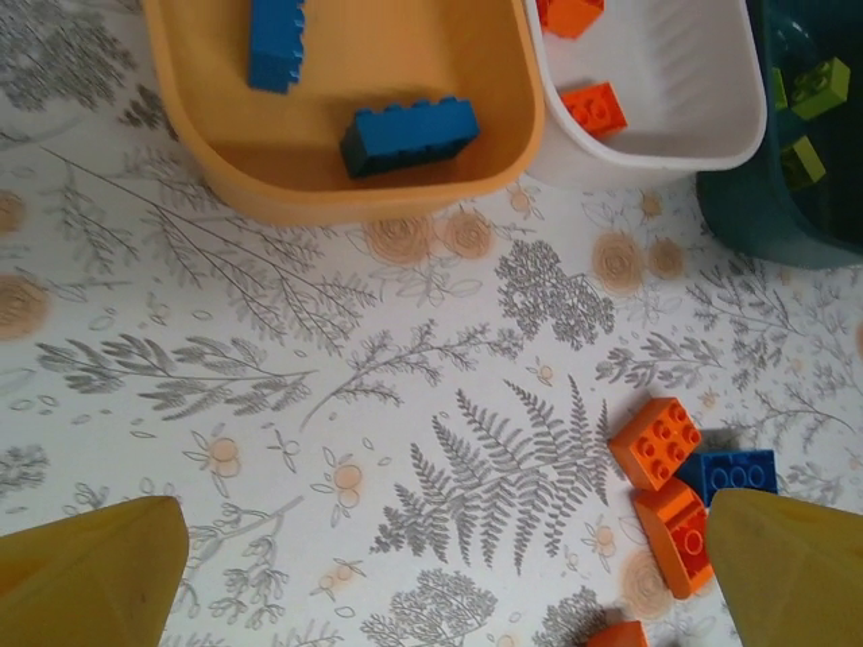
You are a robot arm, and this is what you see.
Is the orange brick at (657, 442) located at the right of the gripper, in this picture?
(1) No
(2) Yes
(2) Yes
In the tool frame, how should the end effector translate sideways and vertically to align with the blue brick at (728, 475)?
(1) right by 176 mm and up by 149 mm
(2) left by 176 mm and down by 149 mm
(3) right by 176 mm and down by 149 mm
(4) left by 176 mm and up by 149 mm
(3) right by 176 mm and down by 149 mm
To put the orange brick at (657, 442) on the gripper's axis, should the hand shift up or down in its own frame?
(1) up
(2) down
(2) down
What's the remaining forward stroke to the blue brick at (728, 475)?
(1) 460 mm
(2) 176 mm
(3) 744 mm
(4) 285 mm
(2) 176 mm
